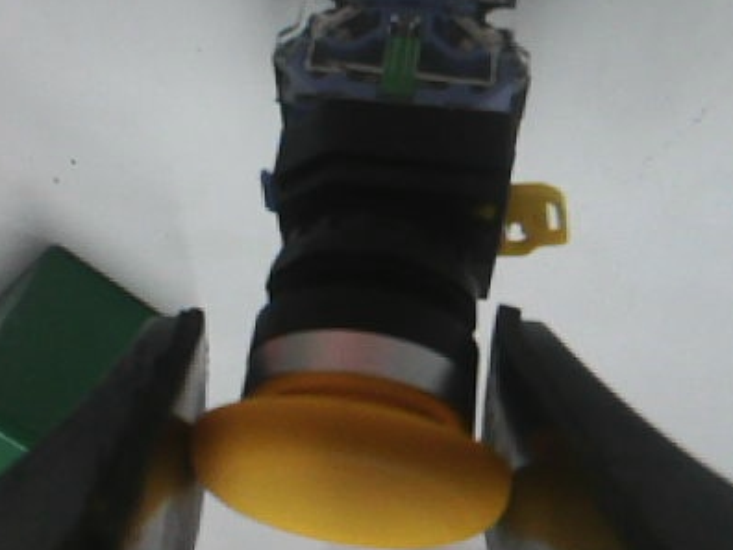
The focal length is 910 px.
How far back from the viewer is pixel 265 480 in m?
0.101

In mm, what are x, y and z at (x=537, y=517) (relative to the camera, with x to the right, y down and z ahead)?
(18, 25, 98)

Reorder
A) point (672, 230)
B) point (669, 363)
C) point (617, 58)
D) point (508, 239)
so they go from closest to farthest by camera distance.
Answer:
1. point (508, 239)
2. point (617, 58)
3. point (672, 230)
4. point (669, 363)

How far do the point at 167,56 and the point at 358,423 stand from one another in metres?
0.110

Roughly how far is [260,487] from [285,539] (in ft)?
0.666

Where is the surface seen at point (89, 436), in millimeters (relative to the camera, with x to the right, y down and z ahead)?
(-27, 15, 89)

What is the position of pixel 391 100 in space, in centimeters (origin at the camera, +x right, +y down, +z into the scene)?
(0.3, -2.4, 12.2)

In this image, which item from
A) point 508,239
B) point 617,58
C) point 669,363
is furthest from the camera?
point 669,363

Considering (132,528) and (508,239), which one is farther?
(508,239)

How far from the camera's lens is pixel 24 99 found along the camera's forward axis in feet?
0.636

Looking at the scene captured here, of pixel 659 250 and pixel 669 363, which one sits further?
pixel 669 363

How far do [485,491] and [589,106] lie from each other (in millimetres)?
98

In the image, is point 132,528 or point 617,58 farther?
point 617,58

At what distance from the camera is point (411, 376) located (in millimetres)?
105

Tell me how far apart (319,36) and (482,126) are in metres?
0.028

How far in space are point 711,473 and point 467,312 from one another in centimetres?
4.0

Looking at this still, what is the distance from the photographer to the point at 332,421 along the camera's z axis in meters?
0.098

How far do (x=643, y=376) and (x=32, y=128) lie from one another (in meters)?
0.153

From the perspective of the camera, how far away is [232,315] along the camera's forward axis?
23.0 centimetres

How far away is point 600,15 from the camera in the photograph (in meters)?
0.162

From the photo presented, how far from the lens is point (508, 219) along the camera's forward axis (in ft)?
0.465

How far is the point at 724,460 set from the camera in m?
0.238

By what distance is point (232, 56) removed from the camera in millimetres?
179
